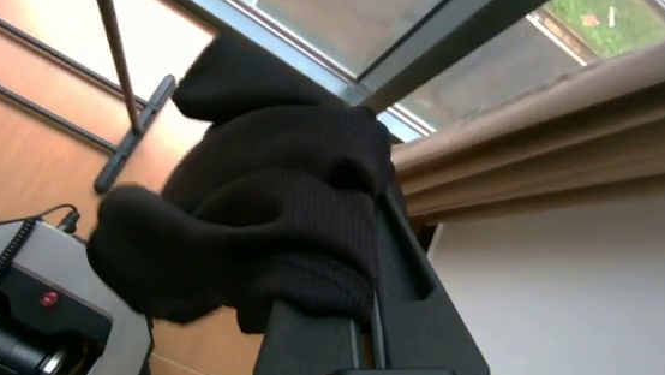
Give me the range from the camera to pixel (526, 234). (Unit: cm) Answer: Close to 124.9 cm.
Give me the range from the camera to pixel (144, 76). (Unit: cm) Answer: Around 114.5 cm.
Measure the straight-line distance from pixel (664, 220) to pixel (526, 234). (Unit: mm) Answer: roughly 396 mm
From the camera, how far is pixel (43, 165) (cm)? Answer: That's 101.2 cm.
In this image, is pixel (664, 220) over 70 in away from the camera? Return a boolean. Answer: false
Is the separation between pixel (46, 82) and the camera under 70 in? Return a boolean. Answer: true
